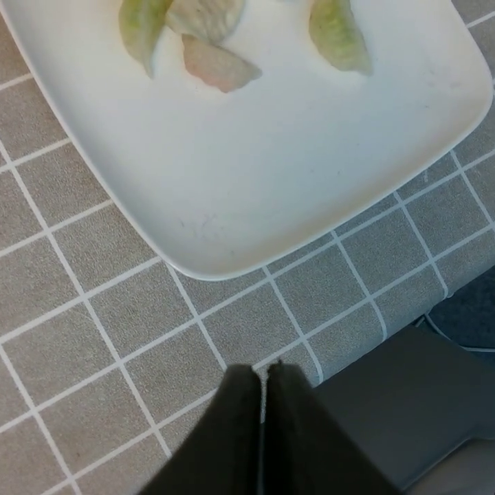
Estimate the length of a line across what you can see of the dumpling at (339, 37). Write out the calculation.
True size ≈ 2.6 cm
Opposite edges: (316, 46), (360, 31)
Size in the image = sqrt((360 - 316)^2 + (46 - 31)^2) = 46 px
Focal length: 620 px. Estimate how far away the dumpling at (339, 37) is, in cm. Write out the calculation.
Distance = focal length * true size / size in the image = 620 * 2.6 / 46 = 35.0 cm
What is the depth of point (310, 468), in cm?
7.8
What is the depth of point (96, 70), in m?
0.336
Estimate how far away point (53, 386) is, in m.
0.317
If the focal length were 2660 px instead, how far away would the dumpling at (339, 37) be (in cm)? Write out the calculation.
Distance = focal length * true size / size in the image = 2660 * 2.6 / 46 = 150.3 cm
